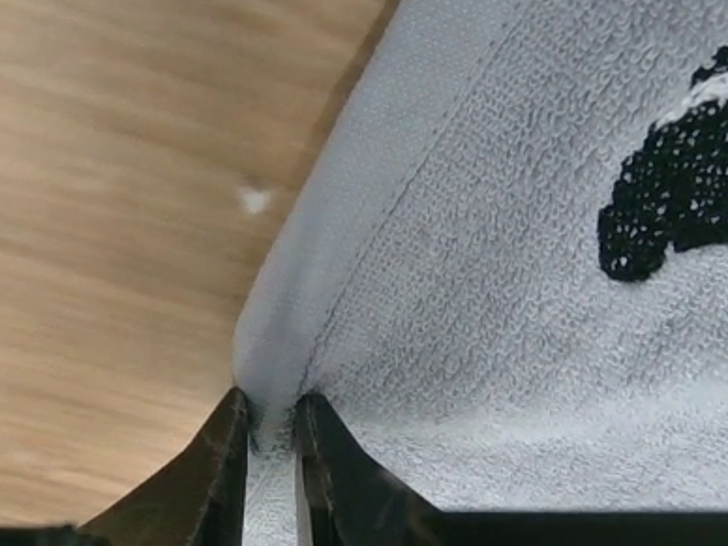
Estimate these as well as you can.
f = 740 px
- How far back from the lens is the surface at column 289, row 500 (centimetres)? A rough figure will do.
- about 16 centimetres
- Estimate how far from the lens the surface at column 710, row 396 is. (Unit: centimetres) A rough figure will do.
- about 15 centimetres
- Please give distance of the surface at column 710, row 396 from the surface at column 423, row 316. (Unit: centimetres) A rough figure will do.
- about 6 centimetres
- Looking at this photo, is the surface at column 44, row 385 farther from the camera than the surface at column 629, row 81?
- yes
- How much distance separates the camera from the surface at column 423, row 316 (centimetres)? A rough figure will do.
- about 14 centimetres
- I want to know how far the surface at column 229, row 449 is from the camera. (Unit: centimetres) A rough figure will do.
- about 11 centimetres
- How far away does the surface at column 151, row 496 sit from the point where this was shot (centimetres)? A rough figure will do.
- about 9 centimetres
